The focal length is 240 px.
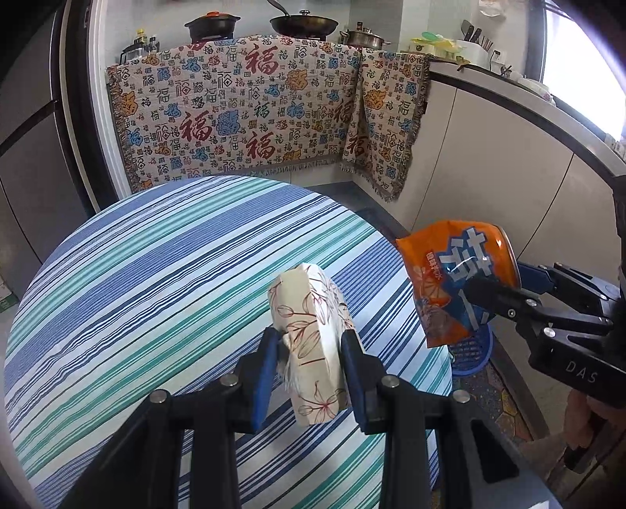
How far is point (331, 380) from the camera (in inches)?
3.81

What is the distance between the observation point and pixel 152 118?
0.557 meters

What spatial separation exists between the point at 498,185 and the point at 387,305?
0.584 metres

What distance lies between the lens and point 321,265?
289 mm

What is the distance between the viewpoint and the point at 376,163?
889mm

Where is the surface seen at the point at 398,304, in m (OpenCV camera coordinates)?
(0.103, 0.043, 0.257)

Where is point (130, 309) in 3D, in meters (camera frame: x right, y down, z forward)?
(-0.207, 0.050, 0.217)

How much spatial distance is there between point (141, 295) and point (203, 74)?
0.742 metres

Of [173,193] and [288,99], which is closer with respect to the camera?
[173,193]

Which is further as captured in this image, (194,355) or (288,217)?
(288,217)

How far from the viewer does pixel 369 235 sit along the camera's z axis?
0.336 m

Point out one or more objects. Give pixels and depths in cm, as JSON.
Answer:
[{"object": "crushed orange can", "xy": [450, 282], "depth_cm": 15.0}, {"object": "patterned cloth", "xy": [250, 114], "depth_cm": 71.8}, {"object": "cream floral-printed tissue pack", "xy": [311, 333], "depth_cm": 10.4}]

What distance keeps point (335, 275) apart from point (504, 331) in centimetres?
71.8

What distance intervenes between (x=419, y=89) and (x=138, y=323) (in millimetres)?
943

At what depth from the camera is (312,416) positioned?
0.300ft

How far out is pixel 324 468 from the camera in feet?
0.458

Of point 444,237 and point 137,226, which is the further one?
point 137,226

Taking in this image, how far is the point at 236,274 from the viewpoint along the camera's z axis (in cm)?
26.8
